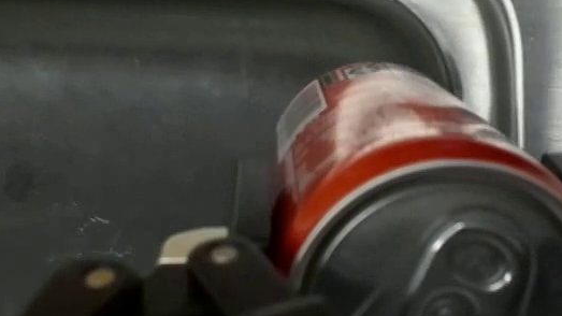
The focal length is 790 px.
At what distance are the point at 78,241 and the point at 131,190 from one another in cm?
4.5

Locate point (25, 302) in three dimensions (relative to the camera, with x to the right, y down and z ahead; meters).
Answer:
(-0.153, 0.086, 0.471)

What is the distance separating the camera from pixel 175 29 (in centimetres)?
42.6

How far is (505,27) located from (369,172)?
0.538 ft

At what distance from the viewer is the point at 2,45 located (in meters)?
0.440

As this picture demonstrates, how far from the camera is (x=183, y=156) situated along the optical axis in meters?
0.442

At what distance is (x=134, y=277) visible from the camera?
0.389ft

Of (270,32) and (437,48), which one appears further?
(270,32)

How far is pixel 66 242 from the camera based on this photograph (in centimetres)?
46.1

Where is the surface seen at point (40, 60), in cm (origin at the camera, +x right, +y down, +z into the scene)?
(-13.6, -5.5, 43.9)

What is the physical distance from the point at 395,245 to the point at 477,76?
0.166 meters

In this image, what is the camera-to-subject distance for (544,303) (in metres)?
0.140

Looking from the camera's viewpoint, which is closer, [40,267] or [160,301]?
[160,301]

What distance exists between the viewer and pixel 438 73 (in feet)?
0.994

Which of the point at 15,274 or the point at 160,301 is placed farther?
the point at 15,274

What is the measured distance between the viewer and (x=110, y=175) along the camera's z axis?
0.450 m

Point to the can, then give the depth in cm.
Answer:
(370, 129), 15.6 cm

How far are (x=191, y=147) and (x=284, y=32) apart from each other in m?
0.083
